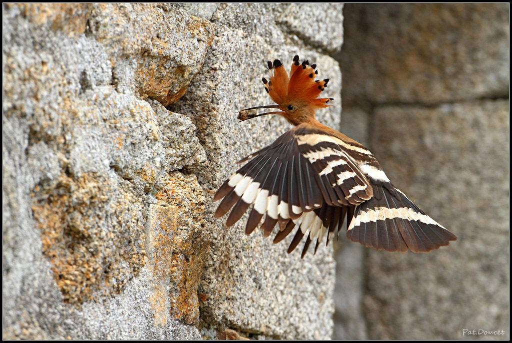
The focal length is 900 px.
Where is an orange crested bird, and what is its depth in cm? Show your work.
Pixel: (320, 180)
Endpoints: (238, 117), (430, 250)
Size in pixels = sqrt((430 - 238)^2 + (250 - 117)^2) = 234 px
True size ≈ 26.0 cm
Distance = focal length * true size / size in pixels = 900 * 26.0 / 234 = 100.0 cm
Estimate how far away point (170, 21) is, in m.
0.941
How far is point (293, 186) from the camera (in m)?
0.957
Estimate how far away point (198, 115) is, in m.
0.999
